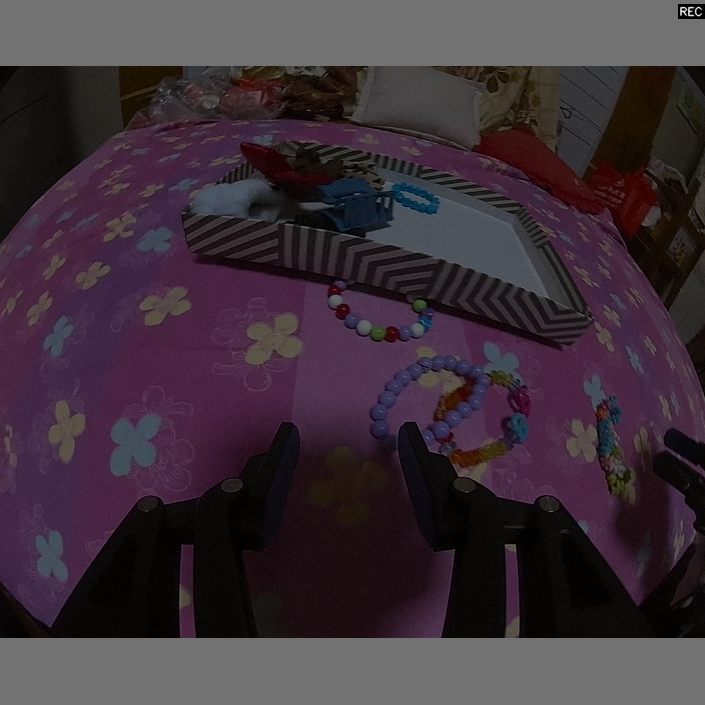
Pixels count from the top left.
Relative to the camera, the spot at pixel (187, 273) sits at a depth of 197 millimetres.
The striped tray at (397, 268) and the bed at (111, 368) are 201 millimetres apart.
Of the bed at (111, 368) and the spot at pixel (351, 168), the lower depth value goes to the bed at (111, 368).
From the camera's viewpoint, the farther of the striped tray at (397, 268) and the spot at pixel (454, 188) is the spot at pixel (454, 188).
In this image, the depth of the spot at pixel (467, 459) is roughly 147 millimetres.
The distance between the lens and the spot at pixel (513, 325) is 202 millimetres.
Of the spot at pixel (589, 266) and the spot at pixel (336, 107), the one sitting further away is the spot at pixel (336, 107).
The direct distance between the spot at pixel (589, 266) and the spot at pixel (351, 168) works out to 396 millimetres.
